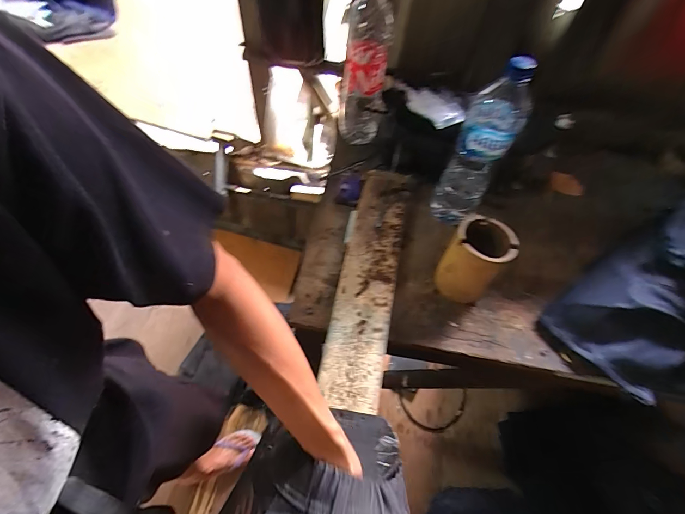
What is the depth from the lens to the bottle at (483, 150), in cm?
61.8
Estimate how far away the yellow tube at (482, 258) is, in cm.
58.4
